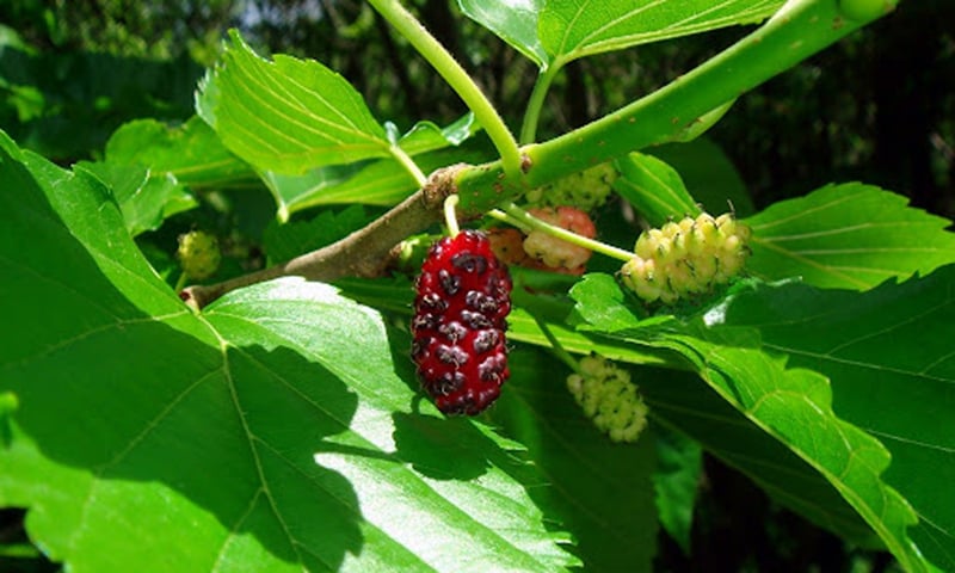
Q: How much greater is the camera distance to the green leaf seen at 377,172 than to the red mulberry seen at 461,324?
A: 7.4 centimetres
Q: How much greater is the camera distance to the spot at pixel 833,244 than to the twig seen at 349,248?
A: 3.6 centimetres
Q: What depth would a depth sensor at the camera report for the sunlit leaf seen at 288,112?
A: 24.2 centimetres
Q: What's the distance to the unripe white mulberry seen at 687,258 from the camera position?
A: 21.1 centimetres
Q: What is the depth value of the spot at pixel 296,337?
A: 22.0 centimetres
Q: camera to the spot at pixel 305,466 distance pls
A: 19.8 centimetres
